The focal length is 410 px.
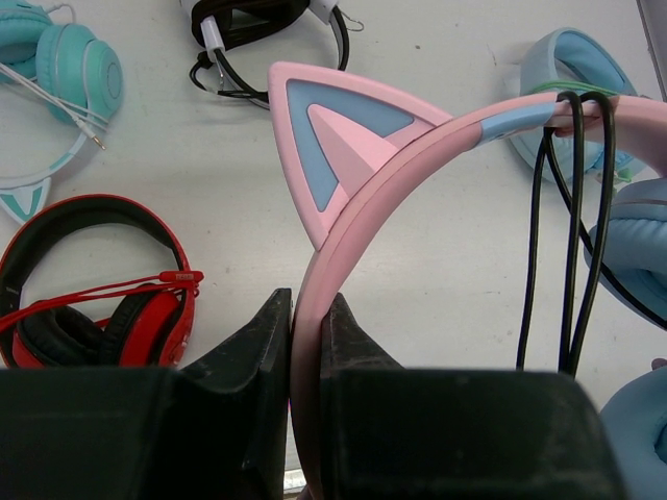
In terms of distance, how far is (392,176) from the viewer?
0.373 ft

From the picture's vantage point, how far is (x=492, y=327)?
0.475m

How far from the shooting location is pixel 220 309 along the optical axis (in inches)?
16.42

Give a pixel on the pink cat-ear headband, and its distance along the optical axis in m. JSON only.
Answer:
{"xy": [365, 193], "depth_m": 0.114}

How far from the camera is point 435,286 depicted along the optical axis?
1.543 feet

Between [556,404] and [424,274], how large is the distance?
0.448 metres

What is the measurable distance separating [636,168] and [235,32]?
485 millimetres

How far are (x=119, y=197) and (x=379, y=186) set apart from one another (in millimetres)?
338

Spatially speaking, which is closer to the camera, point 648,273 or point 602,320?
point 648,273

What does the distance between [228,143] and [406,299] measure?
10.40 inches

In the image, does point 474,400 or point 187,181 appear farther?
point 187,181

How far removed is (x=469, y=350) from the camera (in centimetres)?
46.4

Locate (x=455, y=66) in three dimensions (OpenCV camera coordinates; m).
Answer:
(0.172, -0.248, 0.536)

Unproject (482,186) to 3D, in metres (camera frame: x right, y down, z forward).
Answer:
(0.195, -0.084, 0.509)

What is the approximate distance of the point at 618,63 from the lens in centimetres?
60.0

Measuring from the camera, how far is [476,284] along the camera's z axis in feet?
1.579

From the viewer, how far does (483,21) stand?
1.838 ft

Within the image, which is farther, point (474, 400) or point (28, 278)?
point (28, 278)
